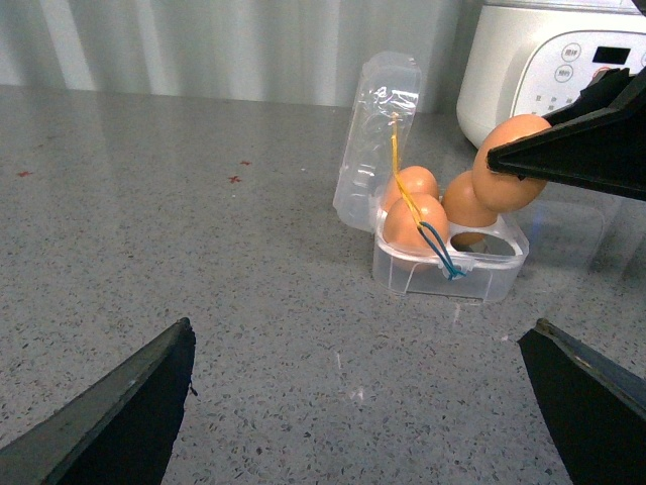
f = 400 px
distance camera the egg at [497, 189]

243 millimetres.

What's the camera's distance to the box at [444, 274]?

247 millimetres.

So how far is the egg at [497, 189] from the box at [444, 274]?

60 millimetres.

If I'm looking through this camera, how far away is the white rice cooker at [550, 71]?

401 millimetres.

